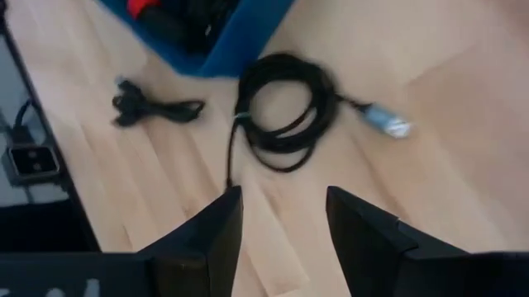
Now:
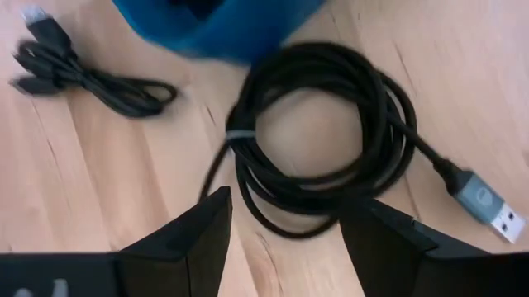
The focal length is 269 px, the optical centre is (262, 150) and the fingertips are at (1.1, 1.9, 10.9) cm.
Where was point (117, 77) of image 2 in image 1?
[168, 103]
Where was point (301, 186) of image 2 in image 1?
[282, 136]
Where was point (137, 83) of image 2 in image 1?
[181, 104]
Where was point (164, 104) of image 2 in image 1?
[197, 111]
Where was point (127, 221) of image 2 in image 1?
[189, 191]
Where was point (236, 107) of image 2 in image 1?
[237, 101]
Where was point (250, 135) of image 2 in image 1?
[248, 115]
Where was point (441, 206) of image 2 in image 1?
[365, 130]
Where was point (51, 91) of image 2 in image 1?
[133, 122]
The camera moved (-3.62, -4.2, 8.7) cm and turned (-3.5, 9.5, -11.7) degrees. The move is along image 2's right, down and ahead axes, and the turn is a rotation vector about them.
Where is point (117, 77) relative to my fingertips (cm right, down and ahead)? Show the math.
In image 1: (168, 103)
Lens distortion: small
Corrected for the turn = (168, 103) rotated by (3.5, -9.5, 11.7) degrees = (127, 57)
Disparity in y = 57 - 77 = -20 px
Pixels from centre = 57 - 150 = -93 px
Depth = (focal length * move down - pixels from centre * move ahead) / disparity = (269 * (-4.2) - (-93) * 8.7) / (-20) = (-1129.8 - (-809.1)) / (-20) = -320.7 / (-20) = 16.0 cm
Right of the camera ≈ -8.7 cm
Down from the camera ≈ -4.5 cm
From the fingertips = (right, down, depth) - fingertips = (-8.7, -4.5, 16.0) - (1.1, 1.9, 10.9) = (-9.8, -6.4, 5.1) cm
If I closed now, would that point be between the fingertips? no
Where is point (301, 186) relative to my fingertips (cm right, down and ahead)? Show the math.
In image 1: (282, 136)
Lens distortion: small
Corrected for the turn = (282, 136) rotated by (3.5, -9.5, 11.7) degrees = (242, 119)
Disparity in y = 119 - 186 = -67 px
Pixels from centre = 119 - 150 = -31 px
Depth = (focal length * move down - pixels from centre * move ahead) / disparity = (269 * (-4.2) - (-31) * 8.7) / (-67) = (-1129.8 - (-269.7)) / (-67) = -860.1 / (-67) = 12.8 cm
Right of the camera = (x - centre x) * depth / focal length = (301 - 262) * 12.8 / 269 = 1.9 cm
Down from the camera = (y - centre y) * depth / focal length = (186 - 150) * 12.8 / 269 = 1.7 cm
From the fingertips = (right, down, depth) - fingertips = (1.9, 1.7, 12.8) - (1.1, 1.9, 10.9) = (0.8, -0.2, 1.9) cm
If I closed now, would that point be between the fingertips? no
